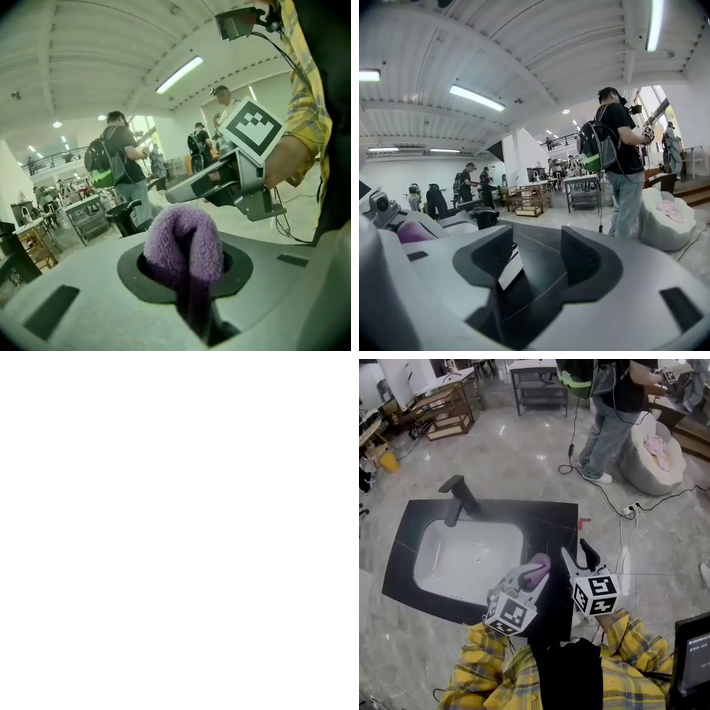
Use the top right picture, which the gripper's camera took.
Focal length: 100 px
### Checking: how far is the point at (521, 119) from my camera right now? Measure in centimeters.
310

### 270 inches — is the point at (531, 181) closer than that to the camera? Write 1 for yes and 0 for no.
1

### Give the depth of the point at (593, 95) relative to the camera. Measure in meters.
1.96

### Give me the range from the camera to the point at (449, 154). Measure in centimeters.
391

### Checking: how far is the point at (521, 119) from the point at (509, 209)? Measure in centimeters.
289

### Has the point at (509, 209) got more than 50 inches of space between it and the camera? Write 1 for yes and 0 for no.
1

